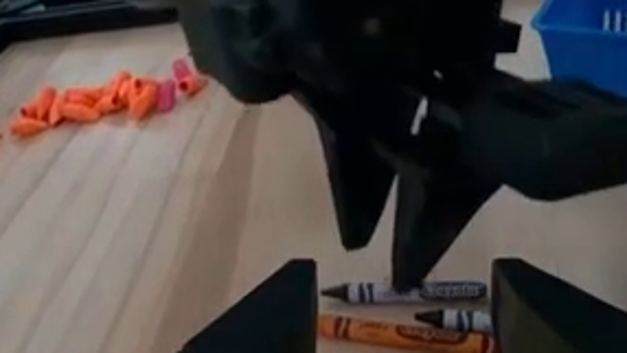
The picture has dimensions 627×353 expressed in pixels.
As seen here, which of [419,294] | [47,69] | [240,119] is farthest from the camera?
[47,69]

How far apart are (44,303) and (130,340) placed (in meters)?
0.059

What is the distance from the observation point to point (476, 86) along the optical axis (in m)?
0.202

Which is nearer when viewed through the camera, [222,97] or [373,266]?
[373,266]

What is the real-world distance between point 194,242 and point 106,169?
4.18 inches

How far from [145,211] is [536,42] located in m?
0.276

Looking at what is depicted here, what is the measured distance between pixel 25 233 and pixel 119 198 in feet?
0.177

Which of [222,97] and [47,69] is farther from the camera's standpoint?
[47,69]

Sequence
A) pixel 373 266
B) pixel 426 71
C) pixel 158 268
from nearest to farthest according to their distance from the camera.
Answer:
1. pixel 426 71
2. pixel 373 266
3. pixel 158 268

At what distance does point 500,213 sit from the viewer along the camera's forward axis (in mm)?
341

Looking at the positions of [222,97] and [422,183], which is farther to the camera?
[222,97]

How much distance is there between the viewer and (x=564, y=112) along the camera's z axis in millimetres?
179

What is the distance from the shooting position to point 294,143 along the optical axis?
42.6 cm

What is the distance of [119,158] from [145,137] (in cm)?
2.6

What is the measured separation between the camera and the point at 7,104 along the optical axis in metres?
0.546

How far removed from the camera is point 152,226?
1.266 ft

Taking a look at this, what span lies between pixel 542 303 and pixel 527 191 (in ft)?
0.327

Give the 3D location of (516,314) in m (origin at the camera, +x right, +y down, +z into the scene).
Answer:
(0.027, 0.018, 0.092)

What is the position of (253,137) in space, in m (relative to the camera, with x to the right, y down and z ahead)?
(-0.037, -0.024, 0.442)

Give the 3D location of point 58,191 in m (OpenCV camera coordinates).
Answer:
(-0.152, 0.009, 0.433)

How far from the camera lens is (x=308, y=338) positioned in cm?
9.2

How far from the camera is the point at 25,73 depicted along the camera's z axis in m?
0.585

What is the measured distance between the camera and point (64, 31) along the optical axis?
63.4 centimetres
